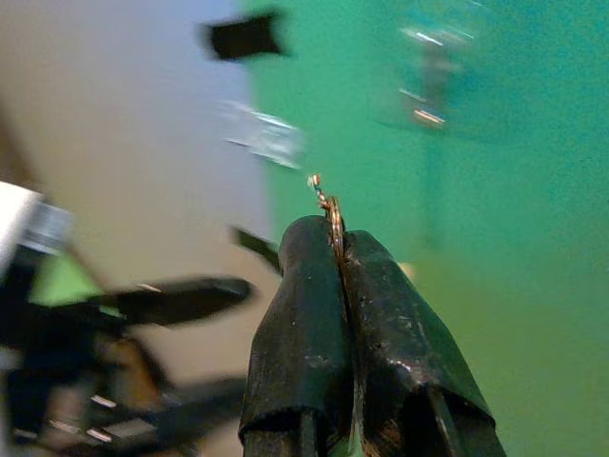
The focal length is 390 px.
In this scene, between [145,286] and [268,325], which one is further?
[145,286]

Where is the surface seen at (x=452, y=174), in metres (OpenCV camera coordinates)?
(0.058, -0.019, 0.150)

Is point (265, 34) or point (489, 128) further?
point (265, 34)

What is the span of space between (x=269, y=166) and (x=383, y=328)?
0.607 ft

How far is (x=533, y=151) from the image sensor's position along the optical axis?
12.8 cm

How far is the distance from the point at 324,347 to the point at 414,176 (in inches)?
4.69

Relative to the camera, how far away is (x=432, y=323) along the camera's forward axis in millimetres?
63

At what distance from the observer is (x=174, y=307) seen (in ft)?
0.693

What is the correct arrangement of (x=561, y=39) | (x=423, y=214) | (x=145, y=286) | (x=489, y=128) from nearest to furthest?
(x=561, y=39)
(x=489, y=128)
(x=423, y=214)
(x=145, y=286)

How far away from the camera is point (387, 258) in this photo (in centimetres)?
7.8

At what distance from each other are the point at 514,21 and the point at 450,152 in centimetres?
4.6

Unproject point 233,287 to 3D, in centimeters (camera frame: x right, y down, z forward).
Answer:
(-4.1, 3.7, 22.4)

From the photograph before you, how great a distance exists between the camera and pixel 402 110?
6.10 inches

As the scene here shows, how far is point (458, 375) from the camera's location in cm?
5.8

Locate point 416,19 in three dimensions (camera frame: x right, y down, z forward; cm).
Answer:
(4.0, -7.2, 13.7)

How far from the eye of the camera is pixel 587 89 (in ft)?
0.367

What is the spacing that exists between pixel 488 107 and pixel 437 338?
0.331 feet

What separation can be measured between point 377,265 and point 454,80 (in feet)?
0.308

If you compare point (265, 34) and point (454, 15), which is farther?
point (265, 34)

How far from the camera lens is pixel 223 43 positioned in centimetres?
22.2

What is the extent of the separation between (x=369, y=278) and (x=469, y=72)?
0.320 ft

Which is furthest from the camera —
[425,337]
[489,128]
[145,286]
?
[145,286]

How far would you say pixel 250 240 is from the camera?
11.09 inches
